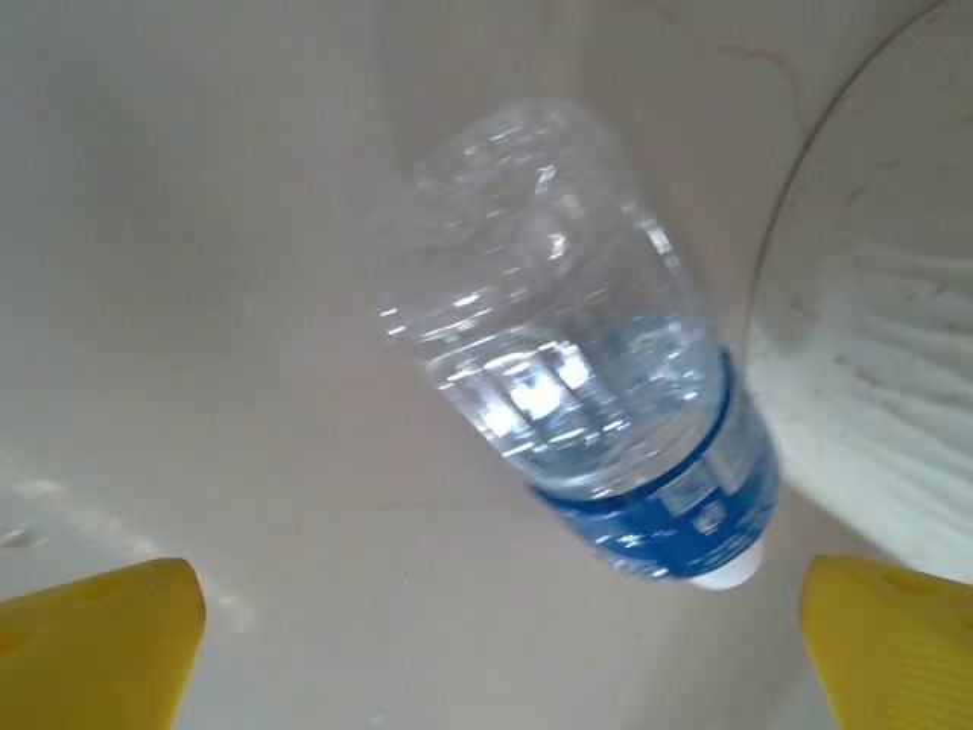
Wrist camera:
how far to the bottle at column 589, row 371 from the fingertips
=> ~0.049 m
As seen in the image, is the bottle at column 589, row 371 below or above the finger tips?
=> above
